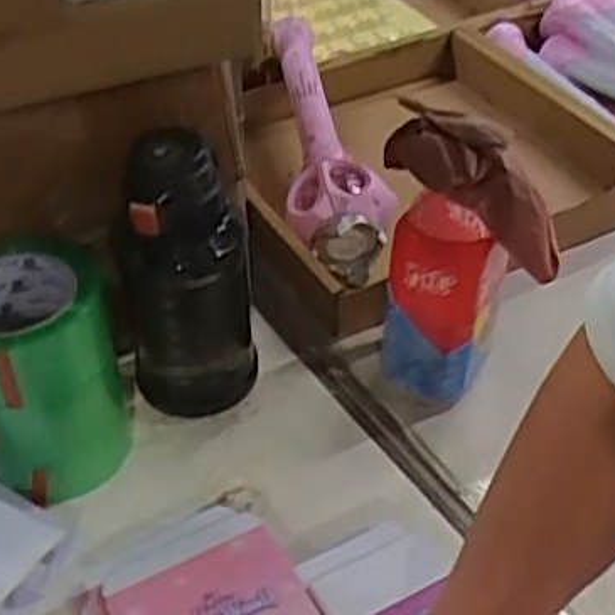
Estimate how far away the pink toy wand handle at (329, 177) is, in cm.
93.8
